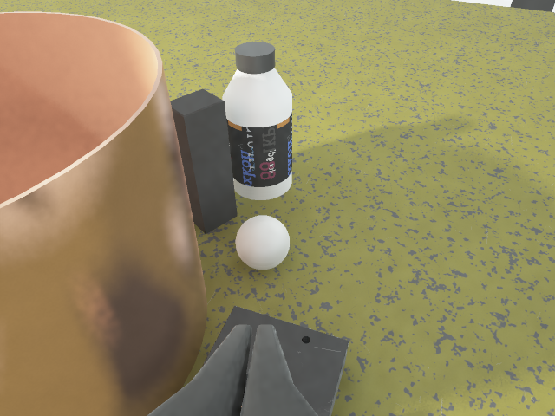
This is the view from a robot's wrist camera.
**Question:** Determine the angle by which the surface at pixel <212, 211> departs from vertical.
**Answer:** 0 degrees

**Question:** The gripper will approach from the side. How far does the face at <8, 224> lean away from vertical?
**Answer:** 0 degrees

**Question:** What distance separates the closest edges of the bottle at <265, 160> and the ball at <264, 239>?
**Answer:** 5 cm

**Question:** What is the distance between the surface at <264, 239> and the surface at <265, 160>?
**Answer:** 8 cm

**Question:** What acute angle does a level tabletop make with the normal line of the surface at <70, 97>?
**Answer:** 1 degree

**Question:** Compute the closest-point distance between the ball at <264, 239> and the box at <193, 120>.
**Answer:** 3 cm

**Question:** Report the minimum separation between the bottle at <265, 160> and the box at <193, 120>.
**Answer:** 2 cm

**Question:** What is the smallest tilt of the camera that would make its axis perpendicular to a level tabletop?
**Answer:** 49 degrees

